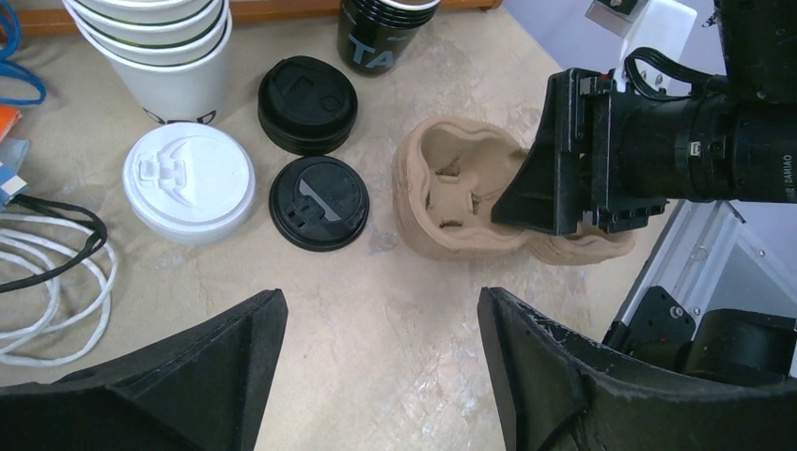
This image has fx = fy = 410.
- the black-lidded cup at x=380, y=23 vs the black lid at x=320, y=193 nearest fingers: black lid
- gap fingertips the white lid at x=189, y=169 (millimeters): 225
